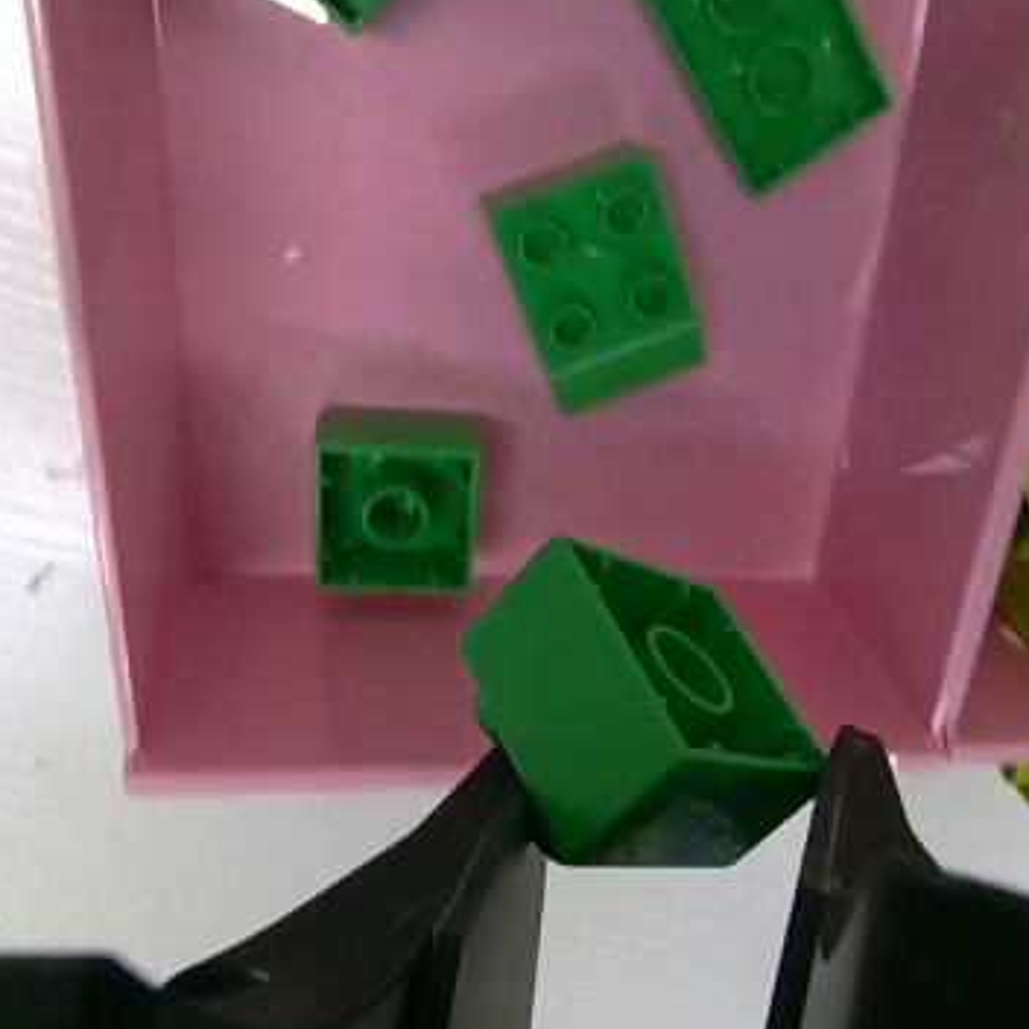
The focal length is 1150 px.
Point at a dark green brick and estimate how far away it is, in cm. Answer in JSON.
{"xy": [638, 697], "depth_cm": 12.1}
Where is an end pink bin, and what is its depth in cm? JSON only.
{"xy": [206, 340], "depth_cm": 22.6}
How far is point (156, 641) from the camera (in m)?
0.206
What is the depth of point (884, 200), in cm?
23.7
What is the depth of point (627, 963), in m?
0.338
